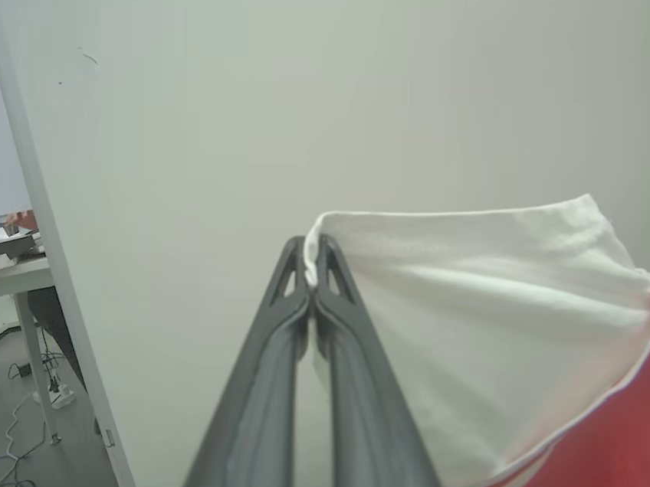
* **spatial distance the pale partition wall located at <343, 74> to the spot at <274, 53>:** 10.7 cm.
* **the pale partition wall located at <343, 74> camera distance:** 55.0 cm.
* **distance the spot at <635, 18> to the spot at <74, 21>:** 85.6 cm.
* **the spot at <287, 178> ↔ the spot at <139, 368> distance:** 40.1 cm.
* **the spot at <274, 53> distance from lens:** 52.3 cm.
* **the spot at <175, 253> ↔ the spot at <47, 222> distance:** 18.7 cm.
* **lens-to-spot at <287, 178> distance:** 57.1 cm.
